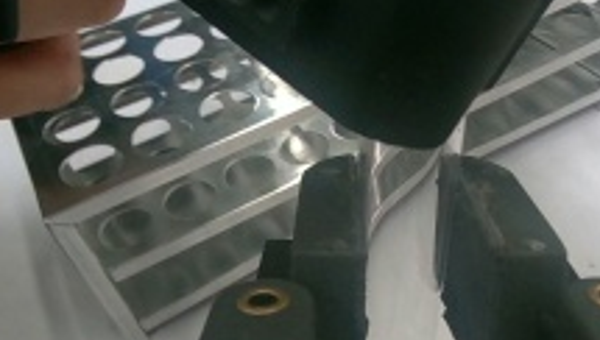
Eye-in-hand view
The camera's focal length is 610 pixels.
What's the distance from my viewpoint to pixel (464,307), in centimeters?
8.5 cm.
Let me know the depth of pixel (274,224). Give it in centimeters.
23.7 cm.
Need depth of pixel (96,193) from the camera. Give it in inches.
7.3 in.
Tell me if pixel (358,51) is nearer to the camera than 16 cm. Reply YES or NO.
YES.
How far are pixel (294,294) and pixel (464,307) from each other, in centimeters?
2.8 cm.
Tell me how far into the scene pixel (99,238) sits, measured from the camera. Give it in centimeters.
20.6 cm.
